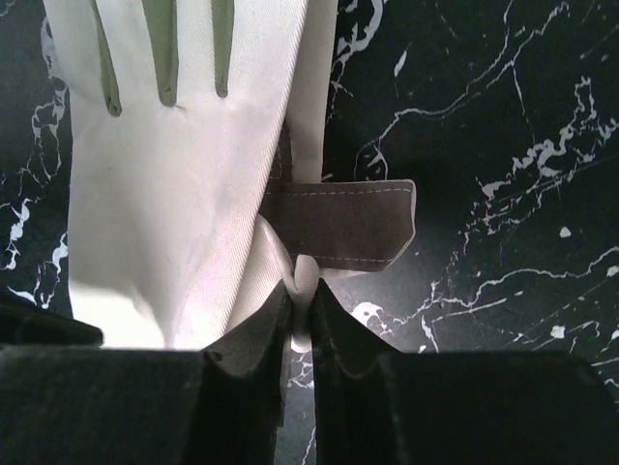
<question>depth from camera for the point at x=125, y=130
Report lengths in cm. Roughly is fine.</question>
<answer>20 cm</answer>
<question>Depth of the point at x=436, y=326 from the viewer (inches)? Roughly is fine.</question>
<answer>8 in</answer>
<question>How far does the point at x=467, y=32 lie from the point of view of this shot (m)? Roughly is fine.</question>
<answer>0.15 m</answer>
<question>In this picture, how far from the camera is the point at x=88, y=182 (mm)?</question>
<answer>207 mm</answer>
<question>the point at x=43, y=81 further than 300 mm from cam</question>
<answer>no</answer>
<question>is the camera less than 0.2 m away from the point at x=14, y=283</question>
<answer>no</answer>
